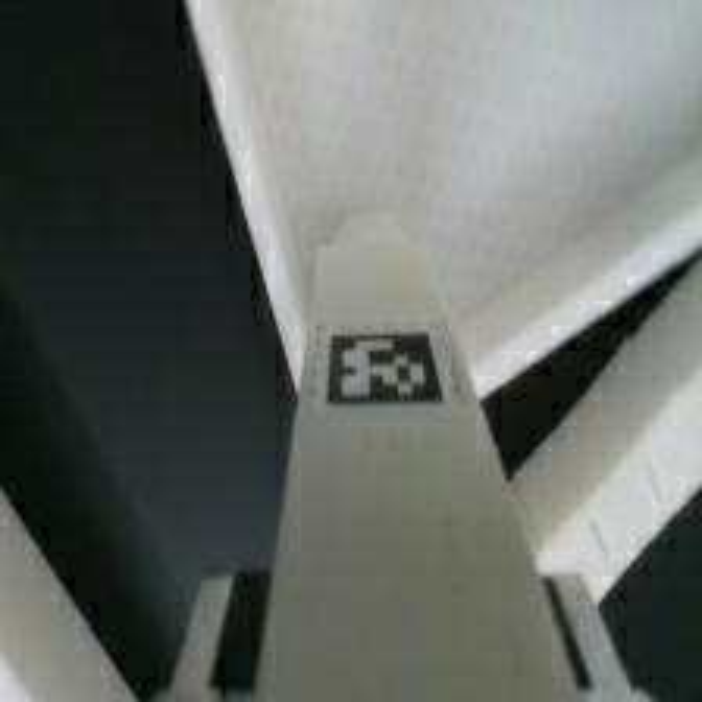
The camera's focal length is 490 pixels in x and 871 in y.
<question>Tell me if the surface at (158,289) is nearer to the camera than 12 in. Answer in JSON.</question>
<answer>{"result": true}</answer>
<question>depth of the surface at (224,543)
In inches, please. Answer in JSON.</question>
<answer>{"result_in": 8}</answer>
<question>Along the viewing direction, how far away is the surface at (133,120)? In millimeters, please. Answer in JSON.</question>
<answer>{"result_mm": 163}</answer>
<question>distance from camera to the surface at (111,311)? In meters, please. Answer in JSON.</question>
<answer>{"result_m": 0.17}</answer>
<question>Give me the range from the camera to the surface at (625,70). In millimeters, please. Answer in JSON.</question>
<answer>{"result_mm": 162}</answer>
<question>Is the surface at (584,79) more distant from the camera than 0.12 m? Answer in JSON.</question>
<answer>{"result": true}</answer>
